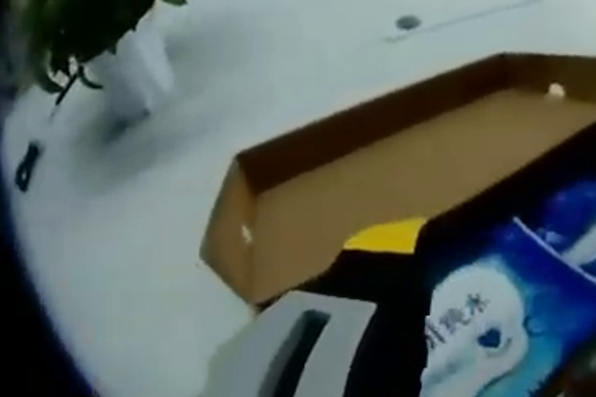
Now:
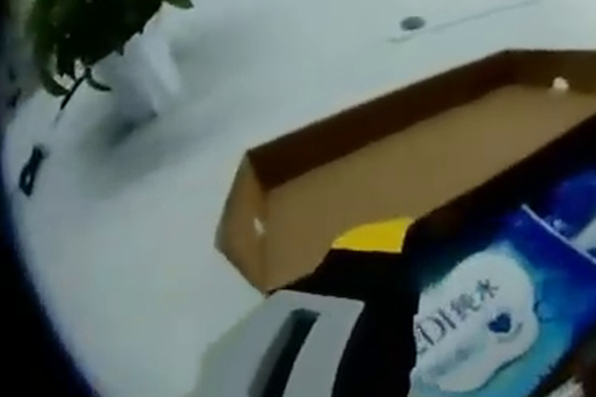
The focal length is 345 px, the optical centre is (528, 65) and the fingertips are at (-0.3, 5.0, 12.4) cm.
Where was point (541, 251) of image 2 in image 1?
[532, 266]
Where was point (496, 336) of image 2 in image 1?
[486, 350]
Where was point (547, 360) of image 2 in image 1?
[537, 376]
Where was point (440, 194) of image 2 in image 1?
[440, 201]
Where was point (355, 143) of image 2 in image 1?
[346, 148]
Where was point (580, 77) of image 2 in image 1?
[577, 84]
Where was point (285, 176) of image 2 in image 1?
[275, 180]
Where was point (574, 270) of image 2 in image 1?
[565, 286]
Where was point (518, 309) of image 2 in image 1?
[508, 324]
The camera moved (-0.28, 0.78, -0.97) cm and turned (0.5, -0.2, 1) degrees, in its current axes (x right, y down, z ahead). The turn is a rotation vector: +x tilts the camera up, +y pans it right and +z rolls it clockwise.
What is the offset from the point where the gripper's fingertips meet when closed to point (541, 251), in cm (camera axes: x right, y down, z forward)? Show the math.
Match in image 1: (532, 266)
Lens distortion: too large to triangulate
Estimated depth ≈ 20.7 cm
Right of the camera ≈ 0.8 cm
Down from the camera ≈ 12.5 cm
From the fingertips = (right, down, depth) - fingertips = (0.8, 12.5, 20.7) - (-0.3, 5.0, 12.4) = (1.1, 7.5, 8.3) cm
Between the fingers? no
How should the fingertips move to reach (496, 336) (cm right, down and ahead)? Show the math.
Match in image 1: (486, 350)
Lens distortion: too large to triangulate
Estimated depth ≈ 16.0 cm
Right of the camera ≈ -1.9 cm
Down from the camera ≈ 16.3 cm
From the fingertips = (right, down, depth) - fingertips = (-1.9, 16.3, 16.0) - (-0.3, 5.0, 12.4) = (-1.6, 11.3, 3.6) cm
Between the fingers? no
